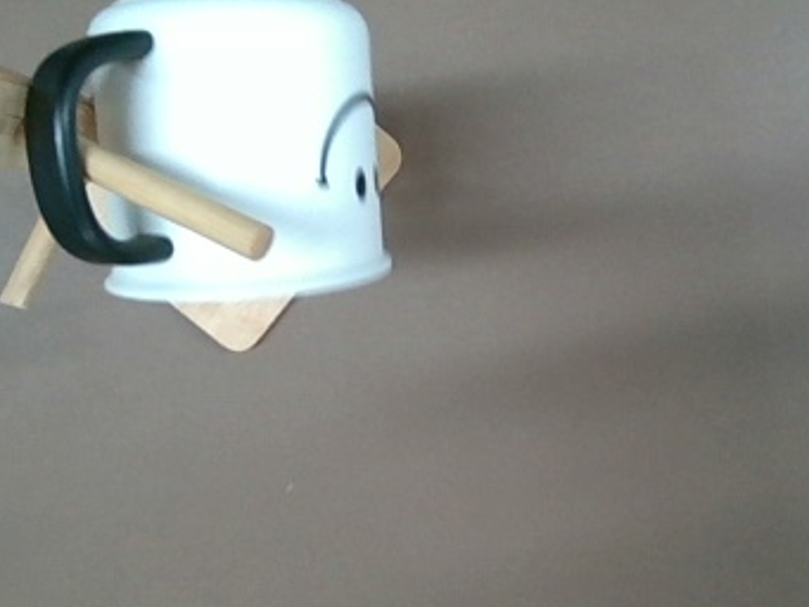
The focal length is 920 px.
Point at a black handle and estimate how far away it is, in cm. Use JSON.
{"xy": [53, 150], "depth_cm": 23.2}
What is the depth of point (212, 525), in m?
0.58
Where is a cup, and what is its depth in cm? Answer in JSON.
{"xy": [233, 88], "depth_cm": 25.1}
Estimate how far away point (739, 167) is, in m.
0.56
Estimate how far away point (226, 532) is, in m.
0.58
